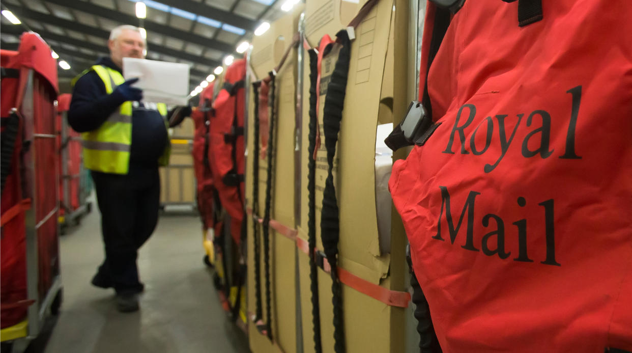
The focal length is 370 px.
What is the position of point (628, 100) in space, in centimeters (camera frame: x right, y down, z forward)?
(27, -7, 33)

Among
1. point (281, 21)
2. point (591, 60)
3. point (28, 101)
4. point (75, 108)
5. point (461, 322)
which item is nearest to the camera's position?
point (591, 60)

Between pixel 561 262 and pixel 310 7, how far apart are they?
90 centimetres

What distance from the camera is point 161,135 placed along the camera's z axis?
2.27 metres

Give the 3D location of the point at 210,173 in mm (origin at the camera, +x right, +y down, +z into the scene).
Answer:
(-686, -17, 2432)

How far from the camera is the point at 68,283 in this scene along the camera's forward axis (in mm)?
2713

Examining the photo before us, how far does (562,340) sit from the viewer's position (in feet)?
1.12

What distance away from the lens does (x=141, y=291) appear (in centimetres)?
237

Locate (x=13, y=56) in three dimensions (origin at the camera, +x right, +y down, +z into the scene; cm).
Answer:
(-128, -51, 158)

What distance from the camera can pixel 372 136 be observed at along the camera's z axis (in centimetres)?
74

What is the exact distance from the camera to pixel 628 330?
0.31m

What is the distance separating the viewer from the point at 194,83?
15977 millimetres

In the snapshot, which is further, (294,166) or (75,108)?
(75,108)

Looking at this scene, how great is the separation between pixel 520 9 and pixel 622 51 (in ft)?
0.40

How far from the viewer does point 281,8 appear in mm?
6863

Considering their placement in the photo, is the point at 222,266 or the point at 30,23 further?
the point at 30,23

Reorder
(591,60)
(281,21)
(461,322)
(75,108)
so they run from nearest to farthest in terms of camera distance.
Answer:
(591,60) → (461,322) → (281,21) → (75,108)

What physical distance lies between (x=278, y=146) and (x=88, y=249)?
3156 millimetres

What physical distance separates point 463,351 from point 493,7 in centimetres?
42

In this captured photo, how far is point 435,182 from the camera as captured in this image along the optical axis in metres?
0.49

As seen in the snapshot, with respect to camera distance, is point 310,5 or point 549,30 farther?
point 310,5

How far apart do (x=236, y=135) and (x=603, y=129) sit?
1635 millimetres

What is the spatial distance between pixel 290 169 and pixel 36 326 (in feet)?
4.43
